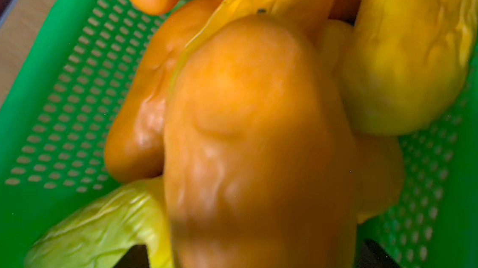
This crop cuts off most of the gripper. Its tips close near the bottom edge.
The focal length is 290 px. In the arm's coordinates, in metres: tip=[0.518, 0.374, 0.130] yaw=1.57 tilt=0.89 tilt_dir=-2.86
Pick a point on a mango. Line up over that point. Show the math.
Mango: at (256, 173)
Where the gripper would land: (247, 257)
Error right in the image ~ 0.009 m
Error up in the image ~ 0.023 m
Image right, in the arm's axes = (cos(yaw), sin(yaw)) = (cos(1.57), sin(1.57)) = (0.001, 1.000)
Image up, in the arm's axes = (-sin(yaw), cos(yaw)) = (-1.000, 0.001)
Move = error right * image right + error up * image up = 0.009 * (0.001, 1.000) + 0.023 * (-1.000, 0.001) = (-0.023, 0.009) m
Goal = tip + move = (0.518, 0.374) + (-0.023, 0.009) = (0.495, 0.383) m
Distance to move = sqrt((-0.023)**2 + 0.009**2) = 0.025 m
Already lined up (within 0.02 m)? 0.025 >= 0.02, so no
